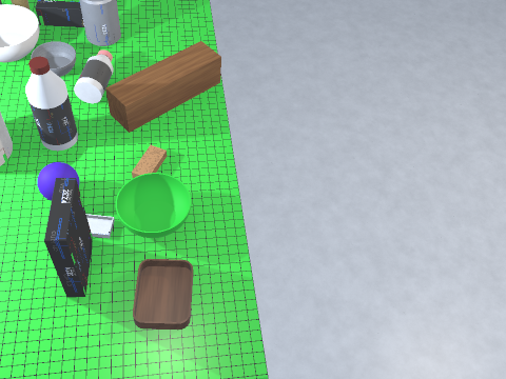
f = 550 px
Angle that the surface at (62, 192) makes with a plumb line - 90 deg
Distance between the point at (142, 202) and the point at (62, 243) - 24.0 centimeters
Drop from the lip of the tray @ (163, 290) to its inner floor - 1.8 centimeters
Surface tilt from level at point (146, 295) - 0 deg
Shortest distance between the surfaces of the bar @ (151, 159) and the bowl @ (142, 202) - 2.0 centimeters
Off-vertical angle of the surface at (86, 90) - 0 deg
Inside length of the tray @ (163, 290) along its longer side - 10.1 centimeters
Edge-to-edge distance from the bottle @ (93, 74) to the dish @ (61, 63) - 2.8 centimeters
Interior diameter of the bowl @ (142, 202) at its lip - 11.7 centimeters
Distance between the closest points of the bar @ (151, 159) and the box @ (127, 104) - 6.1 centimeters
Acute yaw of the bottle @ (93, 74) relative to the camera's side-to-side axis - 82 deg
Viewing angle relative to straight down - 38 deg
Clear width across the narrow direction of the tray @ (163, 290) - 7.8 centimeters
